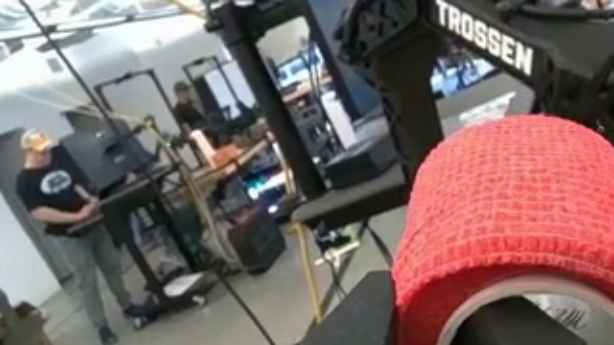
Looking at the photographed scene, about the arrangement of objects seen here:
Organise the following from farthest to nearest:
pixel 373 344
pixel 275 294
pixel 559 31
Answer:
pixel 275 294, pixel 559 31, pixel 373 344

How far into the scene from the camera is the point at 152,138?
477.5cm

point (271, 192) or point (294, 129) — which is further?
point (271, 192)

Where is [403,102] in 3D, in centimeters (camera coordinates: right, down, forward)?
(8.6, -6.2, 54.6)

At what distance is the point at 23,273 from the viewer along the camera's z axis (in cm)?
505.0

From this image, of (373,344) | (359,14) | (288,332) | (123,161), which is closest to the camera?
(373,344)

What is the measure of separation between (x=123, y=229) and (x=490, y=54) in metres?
4.31

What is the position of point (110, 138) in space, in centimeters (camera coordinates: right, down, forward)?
(-136.7, -23.4, 453.7)

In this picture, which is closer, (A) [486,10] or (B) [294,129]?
(A) [486,10]

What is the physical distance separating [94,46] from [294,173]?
4.52 meters

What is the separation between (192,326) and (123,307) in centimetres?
73.1

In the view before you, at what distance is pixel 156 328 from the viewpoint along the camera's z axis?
14.750 feet

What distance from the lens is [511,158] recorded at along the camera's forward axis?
0.11 metres

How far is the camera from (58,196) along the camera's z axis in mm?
4278

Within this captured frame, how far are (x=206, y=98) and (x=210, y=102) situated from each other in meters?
0.04

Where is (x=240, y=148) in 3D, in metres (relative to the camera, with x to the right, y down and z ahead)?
(-0.499, -0.184, 4.911)

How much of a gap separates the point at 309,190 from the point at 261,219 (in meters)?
3.53

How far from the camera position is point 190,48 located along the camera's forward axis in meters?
5.44

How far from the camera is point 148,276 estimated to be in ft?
15.01

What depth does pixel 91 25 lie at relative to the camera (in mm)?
5330

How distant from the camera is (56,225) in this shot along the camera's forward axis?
4281mm

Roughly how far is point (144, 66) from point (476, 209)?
17.995ft

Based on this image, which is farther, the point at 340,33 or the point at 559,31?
the point at 340,33
